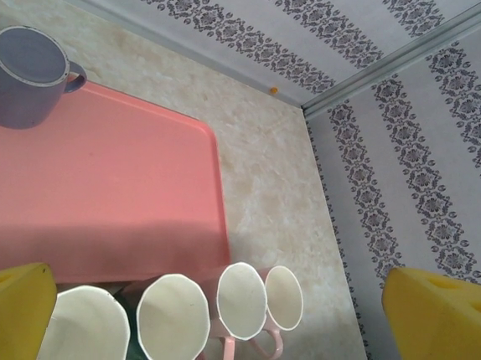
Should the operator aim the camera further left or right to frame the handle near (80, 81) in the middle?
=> left
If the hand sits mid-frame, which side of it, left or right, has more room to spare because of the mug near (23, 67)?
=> right
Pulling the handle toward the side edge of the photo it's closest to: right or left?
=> left
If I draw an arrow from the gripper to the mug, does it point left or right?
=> left
